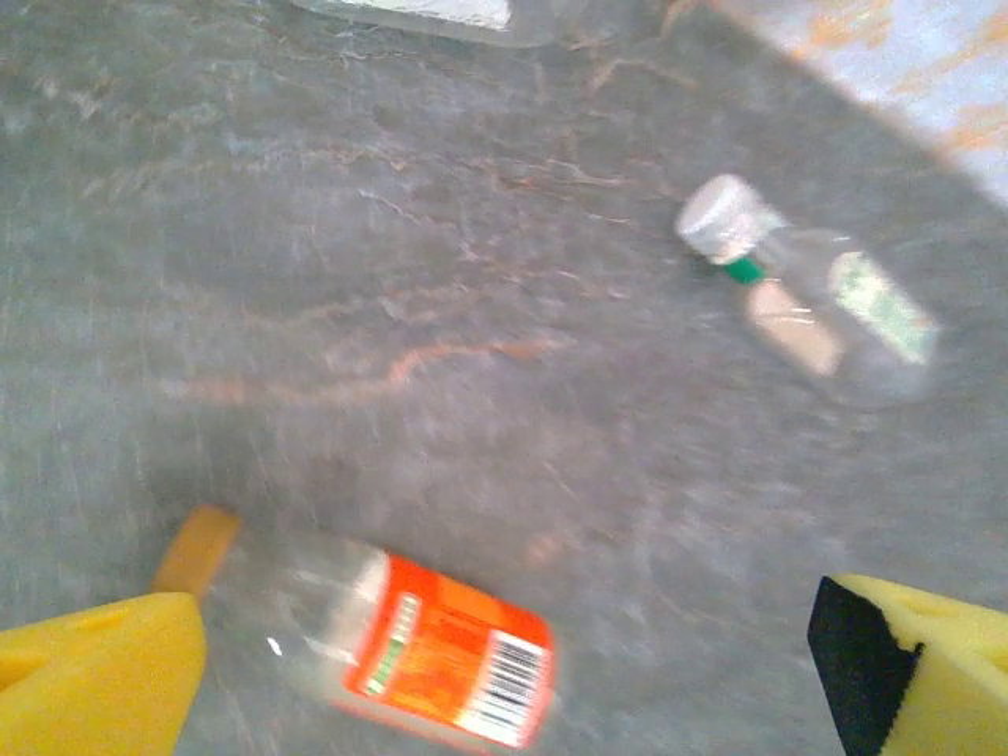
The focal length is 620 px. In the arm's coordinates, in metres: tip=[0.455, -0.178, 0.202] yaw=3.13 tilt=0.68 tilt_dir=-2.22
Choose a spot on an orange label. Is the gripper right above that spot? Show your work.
Orange label: pixel (457, 657)
Where the gripper would land: (317, 496)
Gap right in the picture: about 0.042 m
Gap up in the picture: about -0.056 m
Picture right, in the arm's axes = (cos(yaw), sin(yaw)) = (cos(3.13), sin(3.13)) = (-1.000, 0.012)
Picture up, in the arm's axes = (-sin(yaw), cos(yaw)) = (-0.012, -1.000)
Move = gap right * picture right + gap up * picture up = 0.042 * (-1.000, 0.012) + (-0.056) * (-0.012, -1.000) = (-0.041, 0.057) m
New position = tip + move = (0.455, -0.178) + (-0.041, 0.057) = (0.414, -0.121) m
Distance to move = sqrt((-0.041)^2 + 0.057^2) = 0.070 m
Lined up (within 0.02 m)? 0.070 >= 0.02, so no
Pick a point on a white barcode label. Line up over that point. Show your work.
White barcode label: pixel (498, 712)
Where the gripper would land: (317, 496)
Gap right in the picture: about 0.057 m
Gap up in the picture: about -0.078 m
Picture right, in the arm's axes = (cos(yaw), sin(yaw)) = (cos(3.13), sin(3.13)) = (-1.000, 0.012)
Picture up, in the arm's axes = (-sin(yaw), cos(yaw)) = (-0.012, -1.000)
Move = gap right * picture right + gap up * picture up = 0.057 * (-1.000, 0.012) + (-0.078) * (-0.012, -1.000) = (-0.056, 0.079) m
New position = tip + move = (0.455, -0.178) + (-0.056, 0.079) = (0.399, -0.099) m
Distance to move = sqrt((-0.056)^2 + 0.079^2) = 0.097 m
Lined up already (within 0.02 m)? 0.097 >= 0.02, so no
